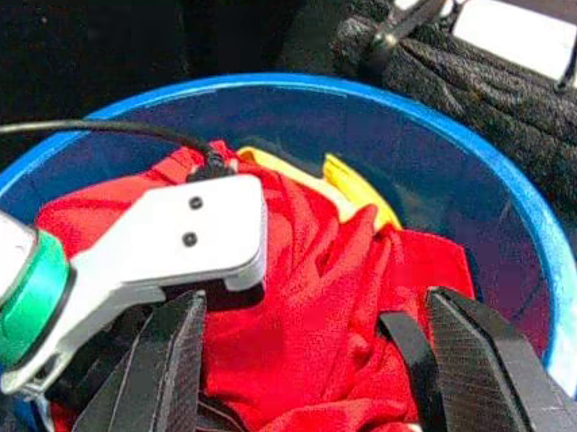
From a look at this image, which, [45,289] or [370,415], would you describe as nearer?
[45,289]

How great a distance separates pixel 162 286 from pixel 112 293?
19mm

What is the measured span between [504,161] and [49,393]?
0.25 meters

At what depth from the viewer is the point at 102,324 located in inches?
7.99

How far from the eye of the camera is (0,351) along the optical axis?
7.99 inches

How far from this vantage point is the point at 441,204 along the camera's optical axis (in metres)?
0.35

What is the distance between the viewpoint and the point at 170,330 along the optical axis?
9.1 cm

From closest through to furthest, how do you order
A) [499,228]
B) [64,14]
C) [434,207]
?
[499,228], [434,207], [64,14]

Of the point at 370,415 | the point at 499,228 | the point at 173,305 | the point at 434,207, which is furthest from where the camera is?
the point at 434,207

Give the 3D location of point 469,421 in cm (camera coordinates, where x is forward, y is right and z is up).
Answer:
(9.0, 2.9, -3.3)

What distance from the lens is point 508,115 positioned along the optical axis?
1.027 ft

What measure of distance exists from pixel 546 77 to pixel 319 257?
16.1 cm

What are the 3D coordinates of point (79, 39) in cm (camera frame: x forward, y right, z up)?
(43.2, -16.4, 13.8)

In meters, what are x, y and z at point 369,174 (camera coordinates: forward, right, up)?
(0.383, 0.056, 0.028)

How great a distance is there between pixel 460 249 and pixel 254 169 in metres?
0.14

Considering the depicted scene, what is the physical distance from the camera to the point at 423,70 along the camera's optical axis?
1.126 feet

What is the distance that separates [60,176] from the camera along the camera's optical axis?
349 millimetres

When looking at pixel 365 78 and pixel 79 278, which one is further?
pixel 365 78

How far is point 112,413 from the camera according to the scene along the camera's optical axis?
0.243ft

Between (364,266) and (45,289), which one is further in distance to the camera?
(364,266)

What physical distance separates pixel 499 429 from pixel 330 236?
266 mm

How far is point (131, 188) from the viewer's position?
35.2 cm
